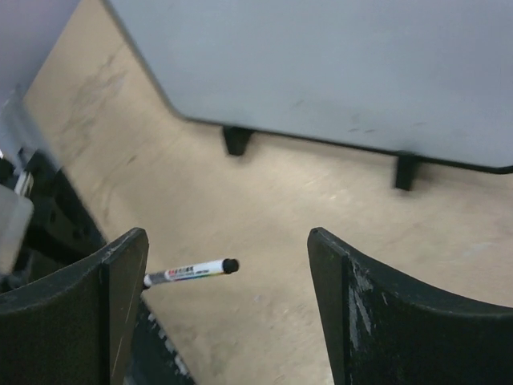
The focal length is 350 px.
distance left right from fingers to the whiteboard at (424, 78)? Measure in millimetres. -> 105 mm right
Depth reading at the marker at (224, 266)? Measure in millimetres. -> 235 mm
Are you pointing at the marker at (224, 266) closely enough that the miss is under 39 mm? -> no
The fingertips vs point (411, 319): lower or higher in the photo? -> higher
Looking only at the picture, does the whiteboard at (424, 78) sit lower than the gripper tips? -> no
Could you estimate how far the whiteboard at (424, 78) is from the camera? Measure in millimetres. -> 185 mm
